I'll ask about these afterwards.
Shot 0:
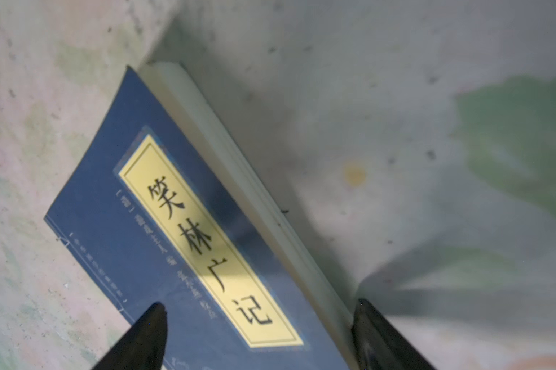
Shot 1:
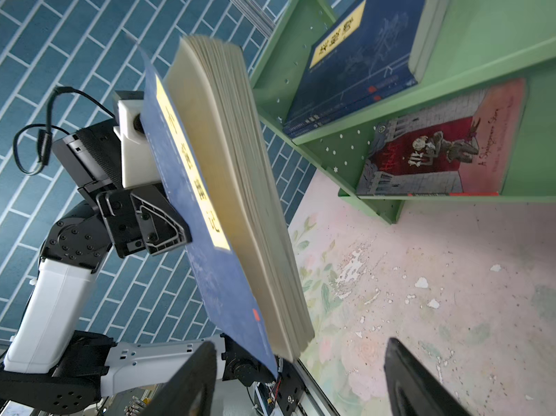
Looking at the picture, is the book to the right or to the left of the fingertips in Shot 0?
left
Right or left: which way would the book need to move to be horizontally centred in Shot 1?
left
